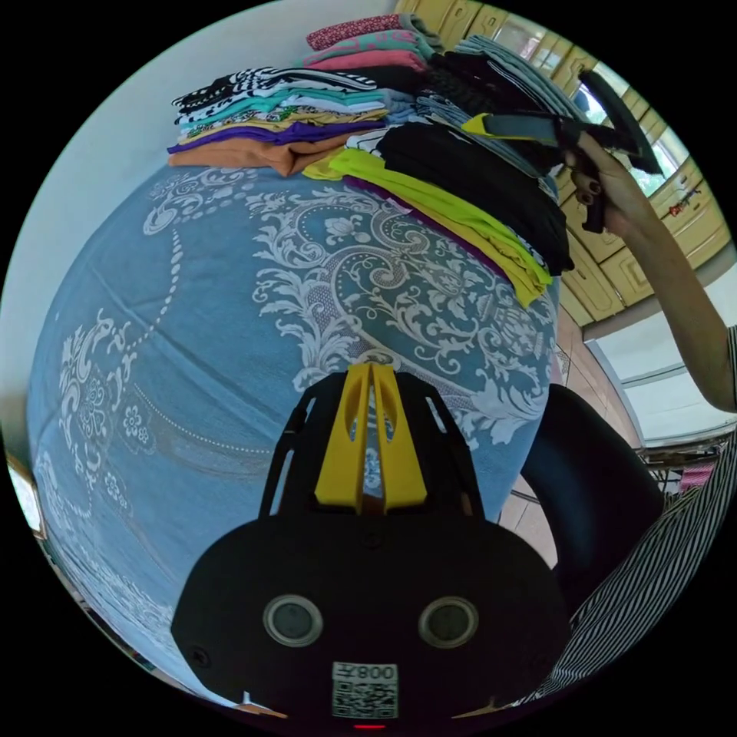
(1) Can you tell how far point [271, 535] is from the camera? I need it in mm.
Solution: Point [271, 535] sits about 45 mm away.
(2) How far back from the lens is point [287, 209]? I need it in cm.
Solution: Depth: 32.2 cm.
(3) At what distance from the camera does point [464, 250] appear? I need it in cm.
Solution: 35.8 cm, roughly.
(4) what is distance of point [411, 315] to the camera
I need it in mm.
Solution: 311 mm.
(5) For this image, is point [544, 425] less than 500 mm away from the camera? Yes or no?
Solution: Yes.
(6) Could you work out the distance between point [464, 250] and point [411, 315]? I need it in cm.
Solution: Looks like 20.0 cm.
